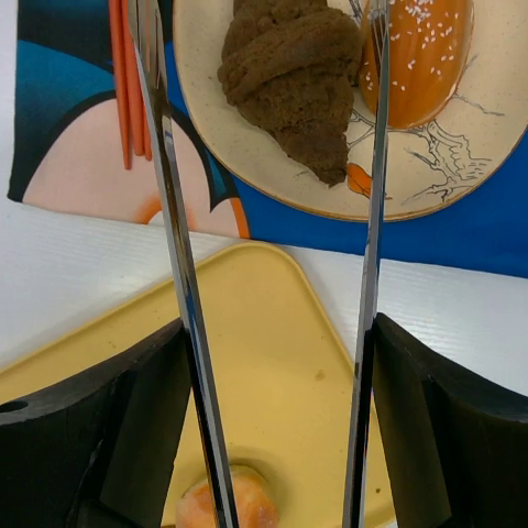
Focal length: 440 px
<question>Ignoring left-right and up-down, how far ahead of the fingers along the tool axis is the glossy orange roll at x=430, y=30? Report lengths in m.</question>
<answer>~0.126 metres</answer>
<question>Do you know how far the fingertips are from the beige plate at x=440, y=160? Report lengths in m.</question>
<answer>~0.152 metres</answer>
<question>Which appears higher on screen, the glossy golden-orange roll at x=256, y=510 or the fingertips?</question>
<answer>the fingertips</answer>
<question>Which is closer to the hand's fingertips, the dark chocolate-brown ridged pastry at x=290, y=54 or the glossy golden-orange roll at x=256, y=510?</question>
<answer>the dark chocolate-brown ridged pastry</answer>
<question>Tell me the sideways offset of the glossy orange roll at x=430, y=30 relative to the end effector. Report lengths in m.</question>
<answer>right by 0.067 metres</answer>
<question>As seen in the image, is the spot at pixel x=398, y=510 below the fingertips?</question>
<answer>yes</answer>
